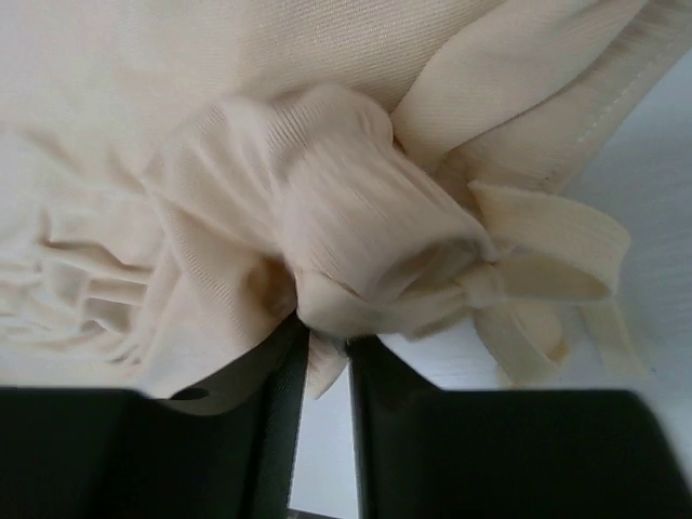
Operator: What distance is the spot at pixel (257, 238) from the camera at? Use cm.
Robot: 13.7 cm.
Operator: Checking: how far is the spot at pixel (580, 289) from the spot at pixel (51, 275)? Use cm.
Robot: 30.2 cm.
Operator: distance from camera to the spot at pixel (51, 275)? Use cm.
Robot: 27.3 cm.
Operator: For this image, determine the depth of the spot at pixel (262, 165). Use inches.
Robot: 4.7 in.
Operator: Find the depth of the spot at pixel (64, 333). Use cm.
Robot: 32.8 cm.
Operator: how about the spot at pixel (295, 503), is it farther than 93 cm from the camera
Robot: No.
